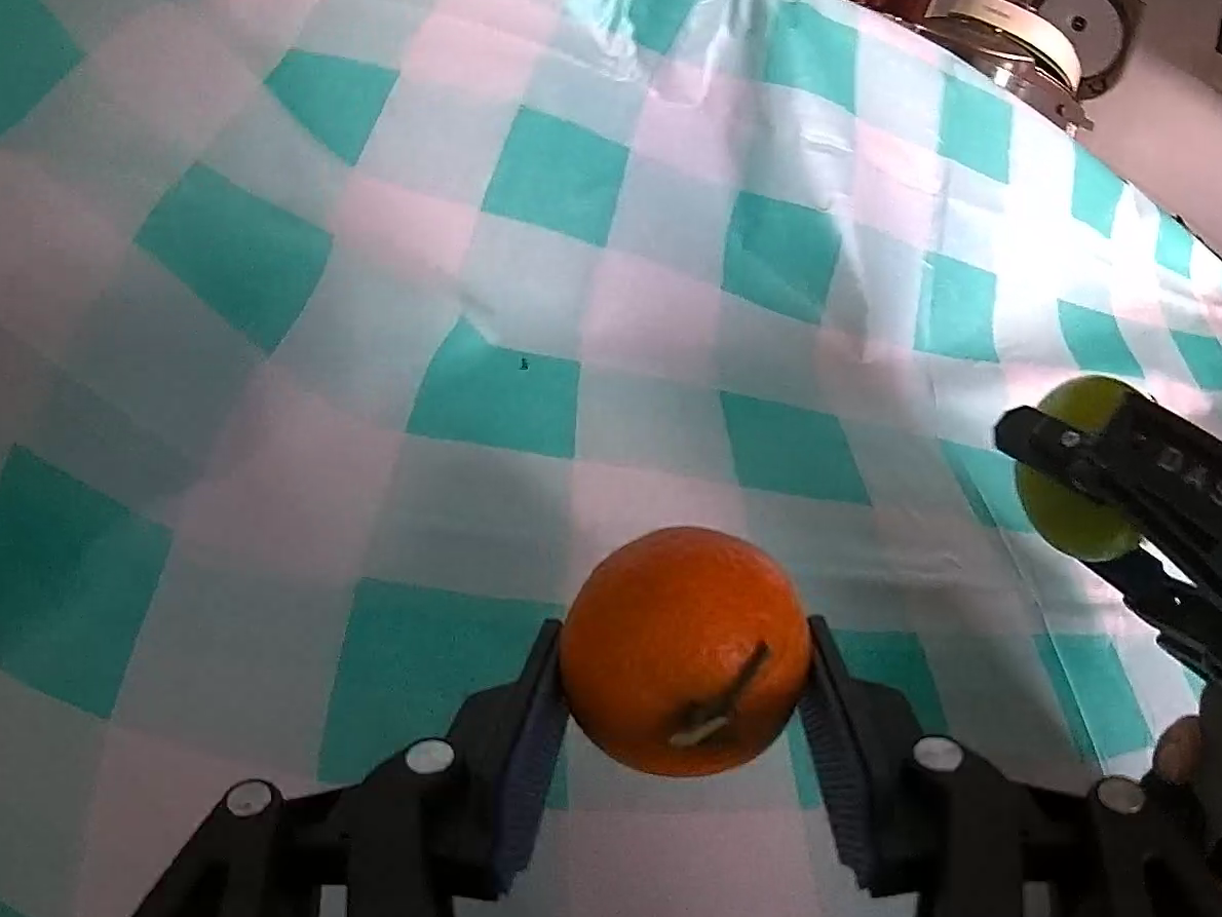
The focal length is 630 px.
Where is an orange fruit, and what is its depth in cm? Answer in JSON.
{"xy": [687, 637], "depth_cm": 9.4}
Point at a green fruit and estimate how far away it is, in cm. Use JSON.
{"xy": [1086, 530], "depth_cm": 17.7}
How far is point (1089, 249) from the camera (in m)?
0.340
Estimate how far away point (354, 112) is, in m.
0.205
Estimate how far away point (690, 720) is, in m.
0.090
